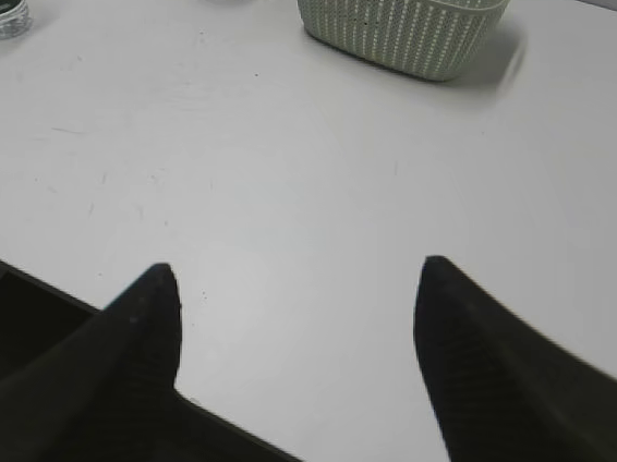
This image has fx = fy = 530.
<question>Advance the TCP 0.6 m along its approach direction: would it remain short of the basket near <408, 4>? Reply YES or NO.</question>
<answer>NO</answer>
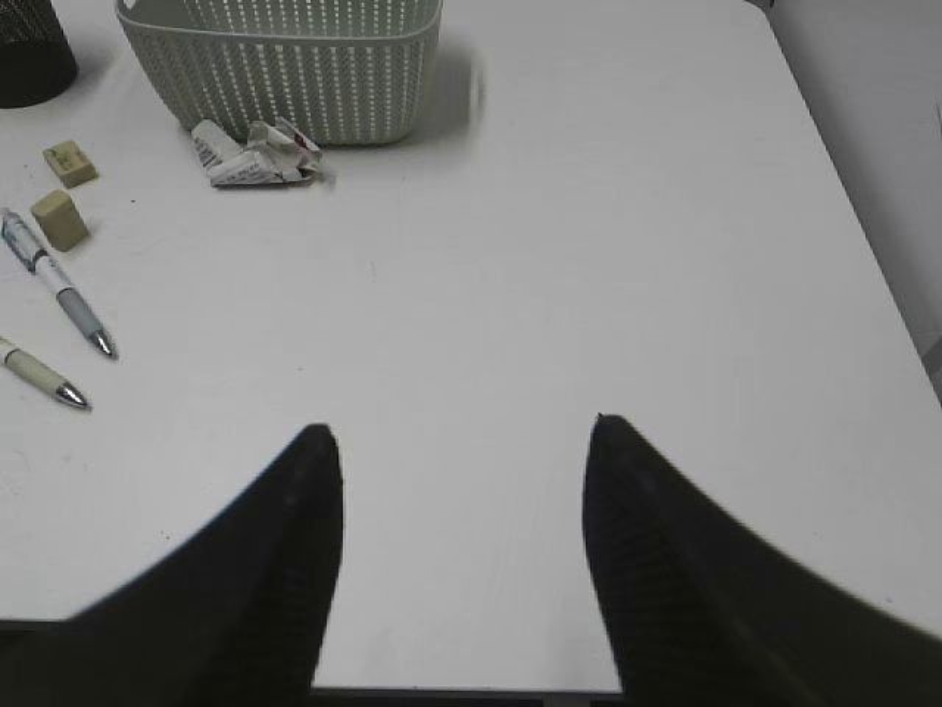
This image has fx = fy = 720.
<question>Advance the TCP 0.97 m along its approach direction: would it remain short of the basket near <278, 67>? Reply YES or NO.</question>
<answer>NO</answer>
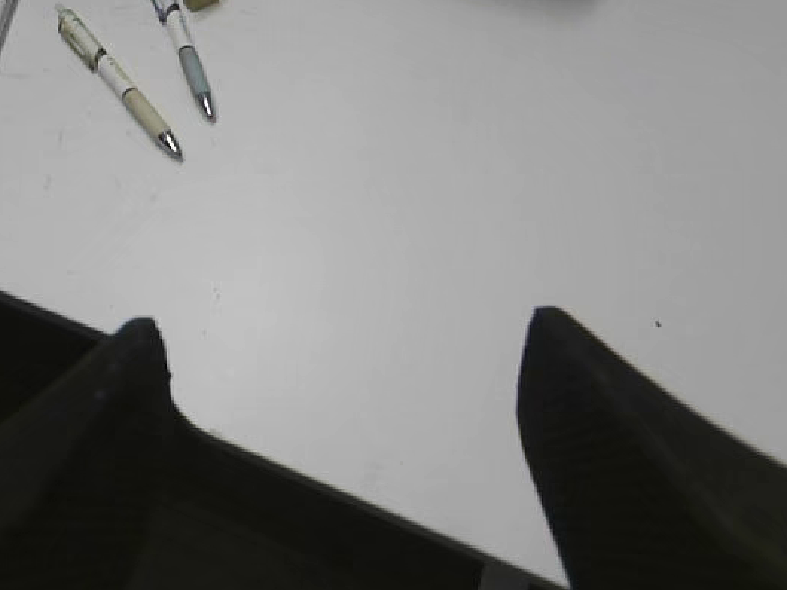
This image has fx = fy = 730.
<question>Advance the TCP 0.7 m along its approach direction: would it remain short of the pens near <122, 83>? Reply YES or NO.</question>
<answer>NO</answer>
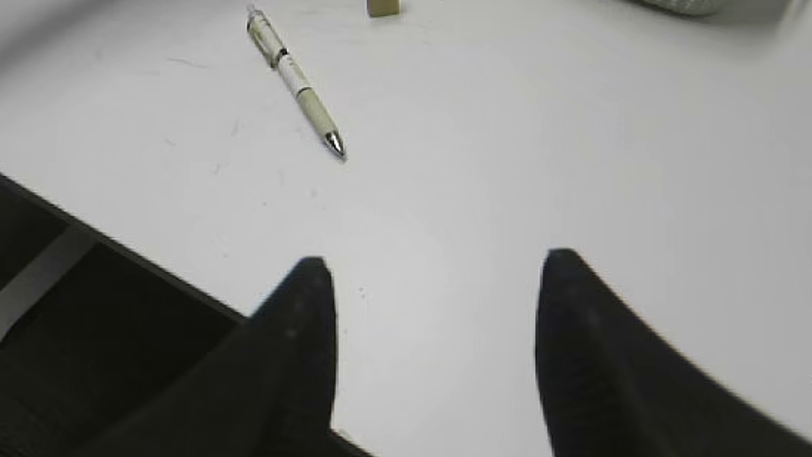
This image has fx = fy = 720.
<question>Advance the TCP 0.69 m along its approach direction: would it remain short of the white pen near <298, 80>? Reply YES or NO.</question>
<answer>NO</answer>
